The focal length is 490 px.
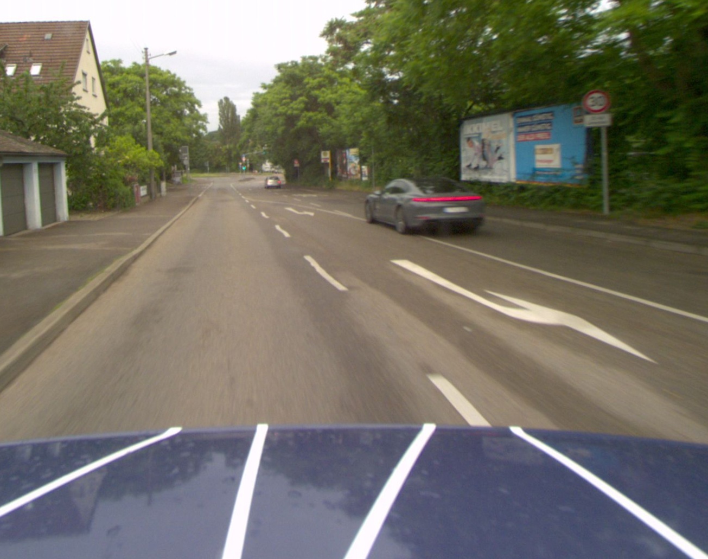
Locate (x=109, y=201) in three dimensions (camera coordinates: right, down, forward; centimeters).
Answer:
(-1124, -338, 2086)

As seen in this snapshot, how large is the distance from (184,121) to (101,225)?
3801 cm

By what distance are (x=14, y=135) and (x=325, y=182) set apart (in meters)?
31.4

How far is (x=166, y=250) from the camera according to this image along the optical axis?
35.5 ft

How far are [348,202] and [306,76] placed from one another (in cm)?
2005

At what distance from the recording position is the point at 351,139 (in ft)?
120

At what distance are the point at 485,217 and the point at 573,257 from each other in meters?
1.82

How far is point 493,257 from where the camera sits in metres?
10.2

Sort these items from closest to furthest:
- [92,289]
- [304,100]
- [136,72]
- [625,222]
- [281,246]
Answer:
1. [92,289]
2. [281,246]
3. [625,222]
4. [304,100]
5. [136,72]

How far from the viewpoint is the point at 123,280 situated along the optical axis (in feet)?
25.7

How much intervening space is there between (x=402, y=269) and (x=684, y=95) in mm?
7087

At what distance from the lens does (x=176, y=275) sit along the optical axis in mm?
8298

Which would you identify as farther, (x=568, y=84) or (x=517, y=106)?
(x=517, y=106)

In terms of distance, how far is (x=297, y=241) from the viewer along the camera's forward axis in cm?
1207

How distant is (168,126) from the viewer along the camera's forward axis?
4653cm

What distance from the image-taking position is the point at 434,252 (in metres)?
10.8

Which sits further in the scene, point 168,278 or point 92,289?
point 168,278

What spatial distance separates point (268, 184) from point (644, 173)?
46362mm

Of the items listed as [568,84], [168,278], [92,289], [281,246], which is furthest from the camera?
[568,84]

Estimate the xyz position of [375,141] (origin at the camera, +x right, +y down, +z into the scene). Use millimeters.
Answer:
(1221, -8593, 30604)

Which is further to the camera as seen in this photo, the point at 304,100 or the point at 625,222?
the point at 304,100

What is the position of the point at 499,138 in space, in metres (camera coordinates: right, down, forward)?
(5.20, -5.26, 18.84)

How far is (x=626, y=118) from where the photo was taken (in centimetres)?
1412
